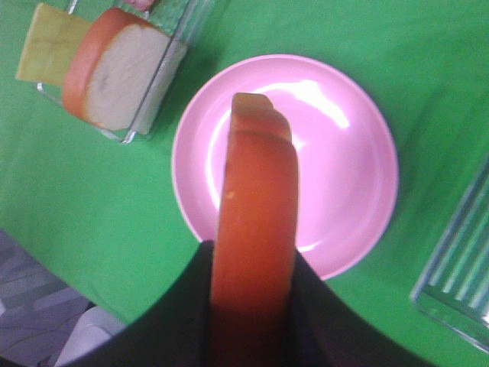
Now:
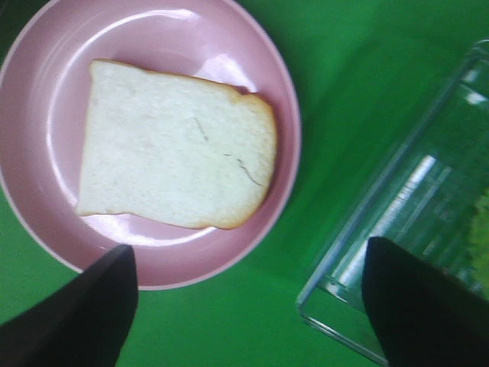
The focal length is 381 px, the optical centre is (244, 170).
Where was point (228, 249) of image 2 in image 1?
[344, 251]
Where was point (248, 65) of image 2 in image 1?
[349, 109]
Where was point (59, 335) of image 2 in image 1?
on the gripper
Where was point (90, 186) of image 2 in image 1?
hidden
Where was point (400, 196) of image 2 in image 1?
out of view
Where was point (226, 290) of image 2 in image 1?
[344, 292]
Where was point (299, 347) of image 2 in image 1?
[414, 345]
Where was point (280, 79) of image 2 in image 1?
[375, 115]
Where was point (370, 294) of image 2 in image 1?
on the gripper
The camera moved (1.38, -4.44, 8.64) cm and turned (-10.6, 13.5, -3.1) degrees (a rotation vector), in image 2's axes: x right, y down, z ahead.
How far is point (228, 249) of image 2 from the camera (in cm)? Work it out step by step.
Match in image 1: (344, 251)
Lens distortion: small
Without the rotation = (344, 251) rotated by (10.6, -13.5, 3.1) degrees = (248, 180)
Parallax in y = 180 − 249 = -69 px
Pixels from centre = 180 − 170 = 10 px
Depth = (focal length × move down − pixels from centre × move ahead) / parallax = (381 × (-4.44) − 10 × 8.64) / (-69) = (-1691.64 − 86.4) / (-69) = -1778.04 / (-69) = 25.8 cm
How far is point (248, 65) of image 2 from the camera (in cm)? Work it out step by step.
Match in image 1: (349, 109)
Lens distortion: small
Without the rotation = (349, 109) rotated by (10.6, -13.5, 3.1) degrees = (264, 41)
Parallax in y = 41 − 65 = -24 px
Pixels from centre = 41 − 170 = -129 px
Depth = (focal length × move down − pixels from centre × move ahead) / parallax = (381 × (-4.44) − (-129) × 8.64) / (-24) = (-1691.64 − (-1114.56)) / (-24) = -577.08 / (-24) = 24.0 cm
